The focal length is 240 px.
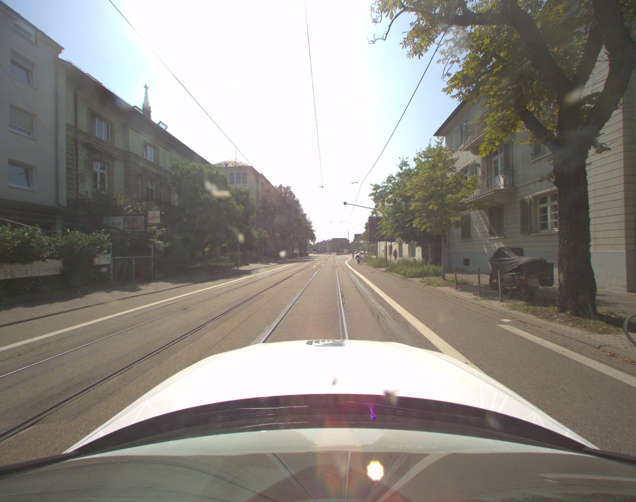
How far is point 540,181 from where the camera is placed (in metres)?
5.28

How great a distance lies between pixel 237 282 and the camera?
13.0m

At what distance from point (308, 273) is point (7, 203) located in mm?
15978

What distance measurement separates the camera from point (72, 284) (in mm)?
9588

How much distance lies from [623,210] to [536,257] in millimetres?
4405

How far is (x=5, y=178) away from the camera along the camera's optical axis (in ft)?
39.6

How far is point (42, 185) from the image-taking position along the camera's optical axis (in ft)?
44.7

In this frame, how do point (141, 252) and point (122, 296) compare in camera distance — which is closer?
point (122, 296)

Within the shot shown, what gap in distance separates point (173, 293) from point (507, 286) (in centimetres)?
1211

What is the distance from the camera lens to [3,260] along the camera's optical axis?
24.9 ft

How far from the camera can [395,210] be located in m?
20.7

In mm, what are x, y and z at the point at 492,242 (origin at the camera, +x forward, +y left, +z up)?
(13740, -9830, 416)

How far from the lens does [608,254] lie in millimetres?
7907

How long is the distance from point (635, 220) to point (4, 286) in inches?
798

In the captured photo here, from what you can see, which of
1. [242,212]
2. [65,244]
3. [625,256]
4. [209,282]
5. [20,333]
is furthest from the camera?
[242,212]

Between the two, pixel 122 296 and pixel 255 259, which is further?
pixel 255 259

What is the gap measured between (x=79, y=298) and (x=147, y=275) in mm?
5242

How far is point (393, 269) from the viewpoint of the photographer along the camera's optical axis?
689 inches

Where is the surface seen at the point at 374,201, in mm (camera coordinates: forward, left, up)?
(23340, -5068, 4706)

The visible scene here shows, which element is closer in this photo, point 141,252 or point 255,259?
point 141,252

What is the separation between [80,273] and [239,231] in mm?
14019

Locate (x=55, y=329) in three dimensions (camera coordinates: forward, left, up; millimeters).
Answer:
(5330, 5983, -1767)

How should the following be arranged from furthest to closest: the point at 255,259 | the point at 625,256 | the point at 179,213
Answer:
1. the point at 255,259
2. the point at 179,213
3. the point at 625,256
